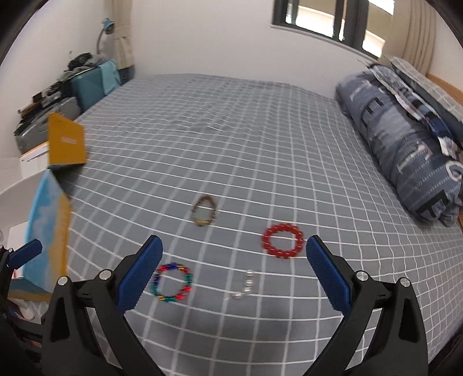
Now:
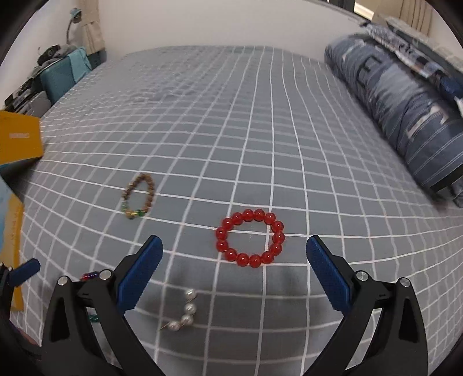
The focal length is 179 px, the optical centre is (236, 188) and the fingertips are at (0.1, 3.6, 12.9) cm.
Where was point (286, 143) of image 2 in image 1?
[303, 178]
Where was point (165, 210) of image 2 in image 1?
[226, 221]
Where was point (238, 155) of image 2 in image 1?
[271, 186]
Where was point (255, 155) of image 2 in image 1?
[282, 187]
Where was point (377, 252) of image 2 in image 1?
[365, 255]
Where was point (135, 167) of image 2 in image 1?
[196, 188]
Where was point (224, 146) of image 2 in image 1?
[261, 179]
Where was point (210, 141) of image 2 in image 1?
[250, 174]
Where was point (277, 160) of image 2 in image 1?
[297, 191]
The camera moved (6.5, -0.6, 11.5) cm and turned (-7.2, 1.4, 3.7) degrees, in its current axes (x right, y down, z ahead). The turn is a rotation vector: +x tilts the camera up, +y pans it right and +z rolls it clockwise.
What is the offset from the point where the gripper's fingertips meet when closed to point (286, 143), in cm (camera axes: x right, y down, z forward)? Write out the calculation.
In image 1: (303, 178)
Lens distortion: too large to triangulate
Depth ~ 32.1 cm
Right of the camera ~ 9.5 cm
Down from the camera ~ -8.5 cm
From the fingertips = (right, down, depth) - fingertips = (9.5, -8.5, 32.1) - (0.1, 3.6, 12.9) = (9.4, -12.1, 19.2) cm
Would closing now pinch that exact spot? no
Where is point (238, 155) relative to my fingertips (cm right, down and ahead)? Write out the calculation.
In image 1: (271, 186)
Lens distortion: small
Without the rotation = (271, 186) rotated by (7.2, -1.4, -3.7) degrees = (266, 161)
Disparity in x = 266 - 238 = 28 px
Pixels from centre = 266 - 236 = 30 px
Depth = (focal length * move right - pixels from centre * move ahead) / disparity = (179 * 6.5 - 30 * 11.5) / 28 = (1163.5 - 345) / 28 = 818.5 / 28 = 29.2 cm
Right of the camera = (x - centre x) * depth / focal length = (238 - 236) * 29.2 / 179 = 0.3 cm
Down from the camera = (y - centre y) * depth / focal length = (155 - 188) * 29.2 / 179 = -5.4 cm
From the fingertips = (right, down, depth) - fingertips = (0.3, -5.4, 29.2) - (0.1, 3.6, 12.9) = (0.2, -9.0, 16.3) cm
Would closing now pinch that exact spot? no
